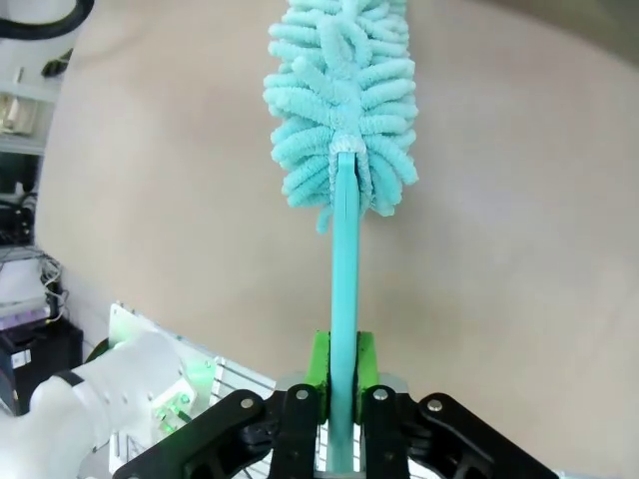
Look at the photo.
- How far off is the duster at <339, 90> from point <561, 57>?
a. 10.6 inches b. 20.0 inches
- a
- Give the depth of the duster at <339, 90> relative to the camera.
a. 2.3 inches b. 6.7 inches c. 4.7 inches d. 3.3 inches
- c
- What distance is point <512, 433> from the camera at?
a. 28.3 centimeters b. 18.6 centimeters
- a
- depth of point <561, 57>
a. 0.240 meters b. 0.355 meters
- a
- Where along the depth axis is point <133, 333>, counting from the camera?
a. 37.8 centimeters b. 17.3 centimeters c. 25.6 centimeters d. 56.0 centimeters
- d
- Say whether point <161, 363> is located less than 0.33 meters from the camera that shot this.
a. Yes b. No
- b
